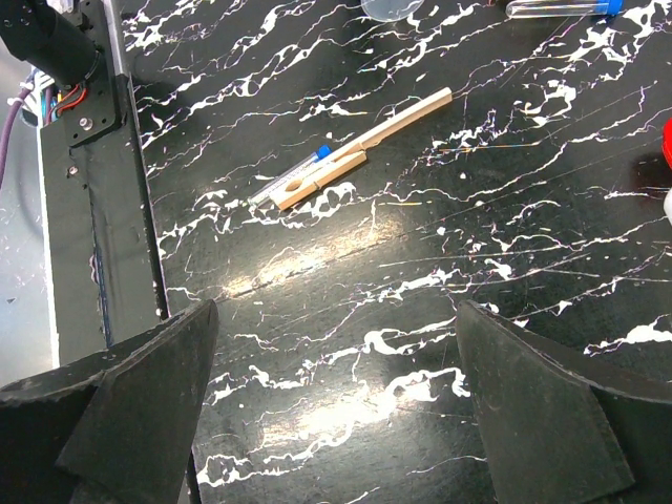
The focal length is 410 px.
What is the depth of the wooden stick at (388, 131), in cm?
34.4
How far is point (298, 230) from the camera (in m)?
0.362
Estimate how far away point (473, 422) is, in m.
0.290
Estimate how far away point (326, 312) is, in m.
0.338
